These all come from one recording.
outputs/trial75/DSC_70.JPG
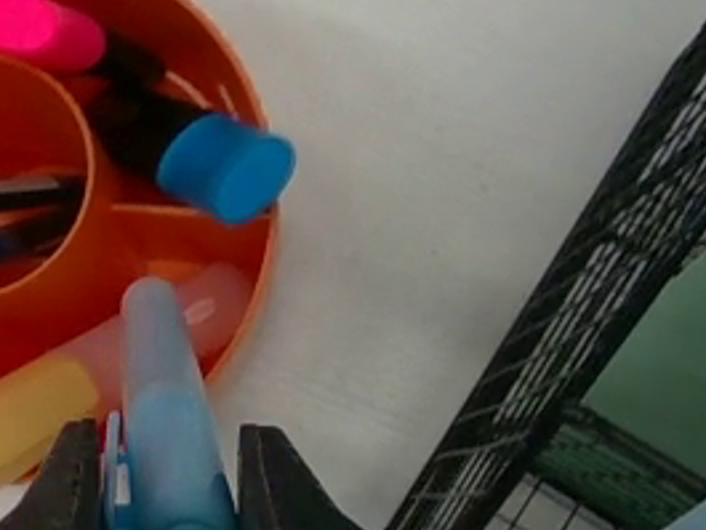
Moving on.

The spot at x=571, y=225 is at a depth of 369 millimetres.
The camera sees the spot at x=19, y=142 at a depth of 282 millimetres.
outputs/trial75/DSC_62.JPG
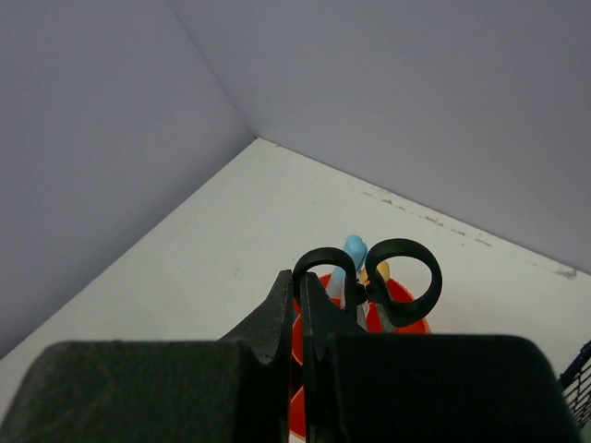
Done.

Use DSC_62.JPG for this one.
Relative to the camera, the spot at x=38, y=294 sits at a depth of 739 millimetres.
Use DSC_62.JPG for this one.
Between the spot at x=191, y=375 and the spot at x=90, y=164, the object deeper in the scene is the spot at x=90, y=164.
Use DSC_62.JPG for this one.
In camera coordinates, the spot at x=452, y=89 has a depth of 315 millimetres.
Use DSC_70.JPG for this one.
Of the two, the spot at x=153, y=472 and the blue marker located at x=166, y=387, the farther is the blue marker located at x=166, y=387.
